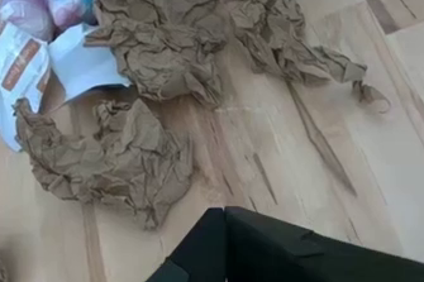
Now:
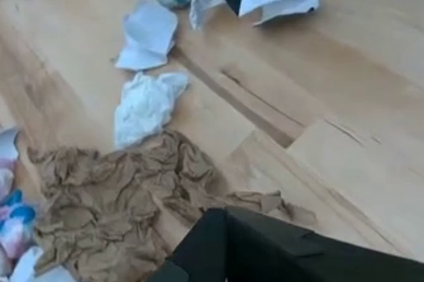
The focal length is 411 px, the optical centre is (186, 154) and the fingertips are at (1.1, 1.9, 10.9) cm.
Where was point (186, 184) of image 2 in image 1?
[274, 21]
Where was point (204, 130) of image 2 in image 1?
out of view
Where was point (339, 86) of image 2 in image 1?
out of view
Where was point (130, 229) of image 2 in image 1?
[191, 46]
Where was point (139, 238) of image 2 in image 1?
[198, 58]
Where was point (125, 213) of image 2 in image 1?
[191, 29]
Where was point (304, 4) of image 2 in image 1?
out of view
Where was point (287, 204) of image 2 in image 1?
[364, 85]
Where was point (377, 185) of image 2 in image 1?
out of view
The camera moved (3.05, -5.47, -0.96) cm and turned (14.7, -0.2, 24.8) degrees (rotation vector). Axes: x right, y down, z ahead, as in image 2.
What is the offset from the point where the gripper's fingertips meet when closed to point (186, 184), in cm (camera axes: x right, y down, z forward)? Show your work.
Match in image 1: (274, 21)
Lens distortion: small
Corrected for the turn = (274, 21) rotated by (-14.7, 0.2, -24.8) degrees = (232, 105)
Shift in y = 105 − 184 = -79 px
Pixels from centre = 105 − 154 = -49 px
Depth = (focal length × move down − pixels from centre × move ahead) ÷ shift = (411 × (-5.47) − (-49) × (-0.96)) ÷ (-79) = (-2248.17 − 47.04) ÷ (-79) = -2295.21 ÷ (-79) = 29.1 cm
Right of the camera = (x − centre x) × depth ÷ focal length = (186 − 186) × 29.1 ÷ 411 = 0.0 cm
Down from the camera = (y − centre y) × depth ÷ focal length = (184 − 154) × 29.1 ÷ 411 = 2.1 cm
Offset = (right, down, depth) − fingertips = (0.0, 2.1, 29.1) − (1.1, 1.9, 10.9) = (-1.1, 0.2, 18.2) cm
Between the fingers? no
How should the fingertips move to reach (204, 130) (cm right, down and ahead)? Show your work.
Match in image 1: out of view, so can't triangulate
Depth by eye ≈ 33.4 cm
Right of the camera = (x − centre x) × depth ÷ focal length = (204 − 186) × 33.4 ÷ 411 = 1.5 cm
Down from the camera = (y − centre y) × depth ÷ focal length = (130 − 154) × 33.4 ÷ 411 = -2.0 cm
Offset = (right, down, depth) − fingertips = (1.5, -2.0, 33.4) − (1.1, 1.9, 10.9) = (0.4, -3.9, 22.5) cm
Between the fingers? no
